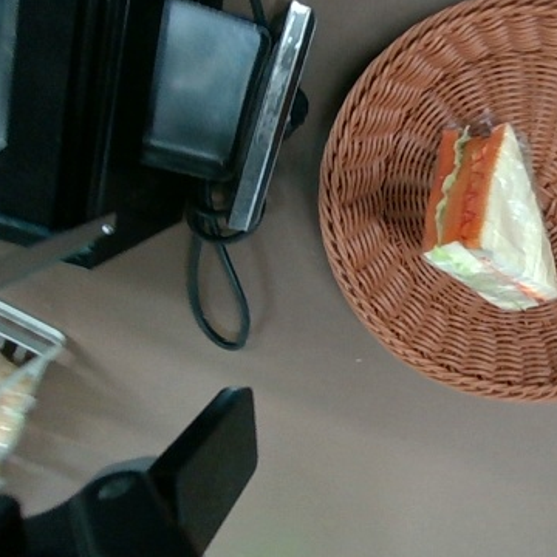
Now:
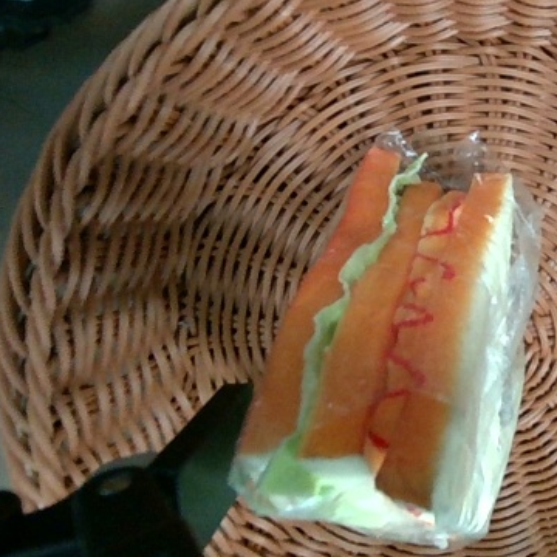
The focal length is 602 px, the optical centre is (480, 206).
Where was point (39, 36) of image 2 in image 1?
[291, 130]
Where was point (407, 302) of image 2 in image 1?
[468, 191]
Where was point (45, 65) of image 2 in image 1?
[297, 141]
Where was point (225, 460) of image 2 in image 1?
on the gripper
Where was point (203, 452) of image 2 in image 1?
on the gripper
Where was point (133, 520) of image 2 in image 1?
on the gripper
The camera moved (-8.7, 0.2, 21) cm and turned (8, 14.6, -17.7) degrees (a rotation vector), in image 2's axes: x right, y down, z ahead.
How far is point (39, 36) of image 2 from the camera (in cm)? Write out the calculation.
In image 1: (291, 130)
Lens distortion: small
Without the rotation = (291, 130) rotated by (-8, -14.6, 17.7) degrees = (134, 125)
Parallax in x = 134 - 39 = 95 px
Pixels from centre = 134 - 480 = -346 px
Depth = (focal length * move right - pixels from centre * move ahead) / parallax = (602 * (-8.7) - (-346) * 21) / 95 = (-5237.4 - (-7266)) / 95 = 2028.6 / 95 = 21.4 cm
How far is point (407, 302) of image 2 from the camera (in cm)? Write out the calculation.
In image 1: (468, 191)
Lens distortion: small
Without the rotation = (468, 191) rotated by (-8, -14.6, 17.7) degrees = (304, 248)
Parallax in x = 304 - 407 = -103 px
Pixels from centre = 304 - 480 = -176 px
Depth = (focal length * move right - pixels from centre * move ahead) / parallax = (602 * (-8.7) - (-176) * 21) / (-103) = (-5237.4 - (-3696)) / (-103) = -1541.4 / (-103) = 15.0 cm
